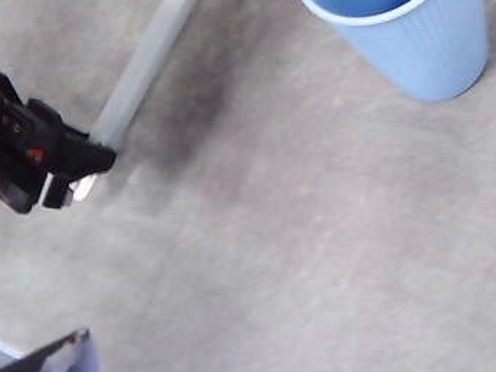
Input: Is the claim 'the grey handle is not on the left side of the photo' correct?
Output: no
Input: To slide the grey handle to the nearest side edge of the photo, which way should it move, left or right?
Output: left
